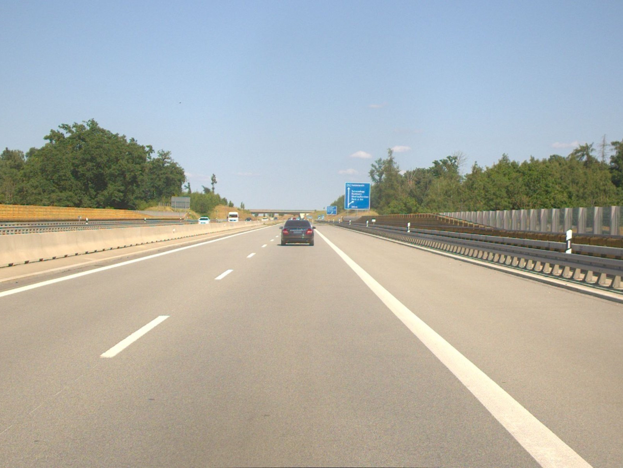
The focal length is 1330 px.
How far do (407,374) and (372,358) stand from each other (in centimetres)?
151

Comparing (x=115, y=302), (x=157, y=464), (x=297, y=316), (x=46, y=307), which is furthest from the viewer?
(x=115, y=302)

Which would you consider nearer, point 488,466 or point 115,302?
point 488,466

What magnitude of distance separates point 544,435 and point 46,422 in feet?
11.7

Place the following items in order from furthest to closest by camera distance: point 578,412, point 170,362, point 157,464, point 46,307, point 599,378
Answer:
point 46,307
point 170,362
point 599,378
point 578,412
point 157,464

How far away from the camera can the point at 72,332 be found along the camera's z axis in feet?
55.7

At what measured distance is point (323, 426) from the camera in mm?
9636

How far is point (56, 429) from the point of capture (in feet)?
31.0

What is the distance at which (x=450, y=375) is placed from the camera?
41.6 ft

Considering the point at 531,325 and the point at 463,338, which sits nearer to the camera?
the point at 463,338

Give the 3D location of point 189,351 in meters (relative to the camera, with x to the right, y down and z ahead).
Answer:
(-1.35, 1.30, 14.86)

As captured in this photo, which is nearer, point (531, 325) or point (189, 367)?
point (189, 367)

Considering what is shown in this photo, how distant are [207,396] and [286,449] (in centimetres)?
250

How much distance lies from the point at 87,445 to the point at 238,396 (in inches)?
104

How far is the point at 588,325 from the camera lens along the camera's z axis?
18601 millimetres

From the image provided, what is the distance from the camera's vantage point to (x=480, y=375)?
501 inches

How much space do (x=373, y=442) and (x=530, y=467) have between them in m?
1.20

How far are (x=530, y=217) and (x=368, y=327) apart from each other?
32.1 meters

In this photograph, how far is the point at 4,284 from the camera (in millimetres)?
27511

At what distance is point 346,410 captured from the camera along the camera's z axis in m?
10.4

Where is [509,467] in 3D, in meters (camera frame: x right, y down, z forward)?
(1.21, 1.41, 8.15)

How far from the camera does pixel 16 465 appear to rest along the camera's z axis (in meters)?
8.15

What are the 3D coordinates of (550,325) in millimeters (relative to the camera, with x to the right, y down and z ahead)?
(3339, 1265, 18615)
